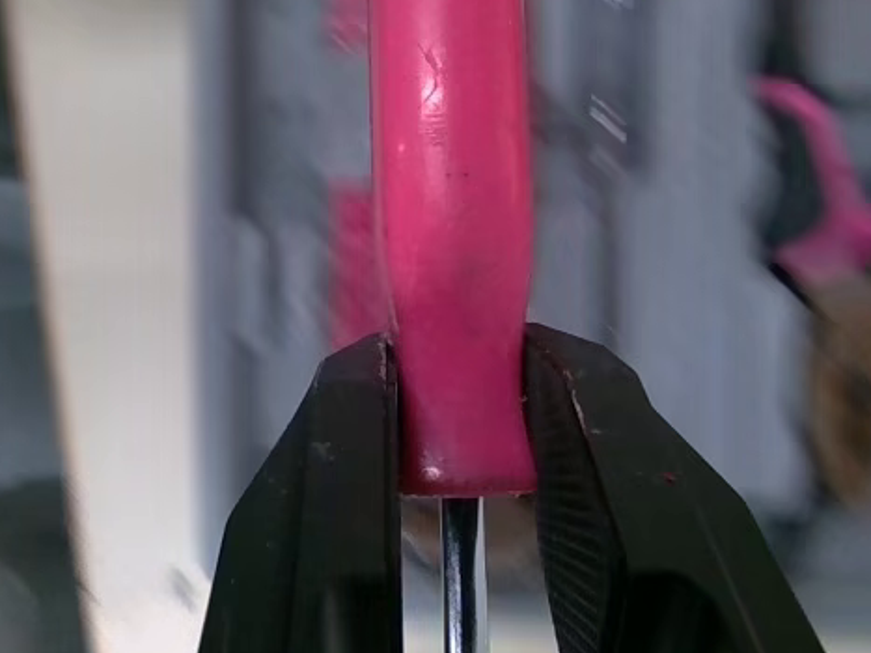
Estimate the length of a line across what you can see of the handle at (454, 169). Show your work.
True span ~ 2.0 cm
Endpoints: (373, 172), (528, 167)
Apparent span = sqrt((528 - 373)**2 + (172 - 167)**2) = 155 px
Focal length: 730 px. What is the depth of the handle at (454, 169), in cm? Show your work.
Depth = focal length * true span / apparent span = 730 * 2.0 / 155 = 9.4 cm
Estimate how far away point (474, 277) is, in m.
0.09
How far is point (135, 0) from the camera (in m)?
0.20
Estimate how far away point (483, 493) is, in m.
0.09
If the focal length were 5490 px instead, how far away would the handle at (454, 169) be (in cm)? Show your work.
Depth = focal length * true span / apparent span = 5490 * 2.0 / 155 = 70.8 cm
